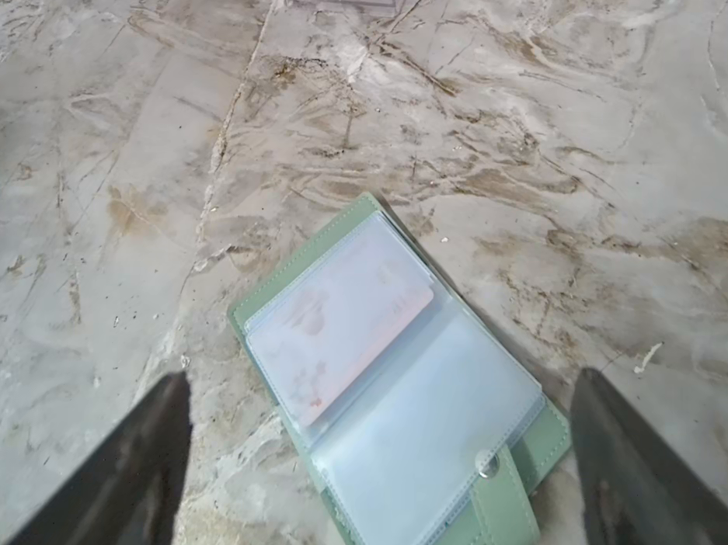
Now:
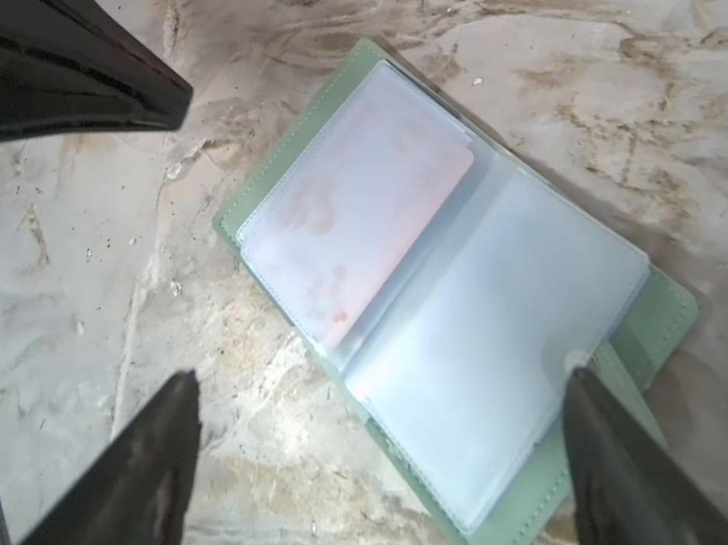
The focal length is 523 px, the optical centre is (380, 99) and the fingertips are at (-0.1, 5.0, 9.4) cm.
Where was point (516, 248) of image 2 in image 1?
[454, 369]
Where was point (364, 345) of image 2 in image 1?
[329, 429]
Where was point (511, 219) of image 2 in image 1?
[454, 347]
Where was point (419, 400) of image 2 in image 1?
[366, 477]
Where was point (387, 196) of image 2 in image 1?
[365, 314]
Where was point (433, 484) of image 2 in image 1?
out of view
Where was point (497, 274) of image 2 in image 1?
[438, 387]
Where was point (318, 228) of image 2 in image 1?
[310, 330]
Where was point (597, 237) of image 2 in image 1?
[513, 372]
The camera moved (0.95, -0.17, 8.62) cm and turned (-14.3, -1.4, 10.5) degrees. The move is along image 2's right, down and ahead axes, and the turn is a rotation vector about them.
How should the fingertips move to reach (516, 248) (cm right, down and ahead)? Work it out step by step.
Match in image 1: (454, 369)
Lens distortion: small, but non-square pixels can throw off triangulation
Depth ≈ 17.9 cm
Right of the camera ≈ 4.6 cm
Down from the camera ≈ 4.8 cm
From the fingertips = (right, down, depth) - fingertips = (4.6, 4.8, 17.9) - (-0.1, 5.0, 9.4) = (4.7, -0.2, 8.5) cm
Would the fingertips close on that exact spot? no
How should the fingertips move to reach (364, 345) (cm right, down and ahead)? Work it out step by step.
Match in image 1: (329, 429)
Lens distortion: small, but non-square pixels can throw off triangulation
Depth ≈ 18.8 cm
Right of the camera ≈ -0.6 cm
Down from the camera ≈ 8.3 cm
From the fingertips = (right, down, depth) - fingertips = (-0.6, 8.3, 18.8) - (-0.1, 5.0, 9.4) = (-0.5, 3.3, 9.4) cm
Would the fingertips close on that exact spot? no
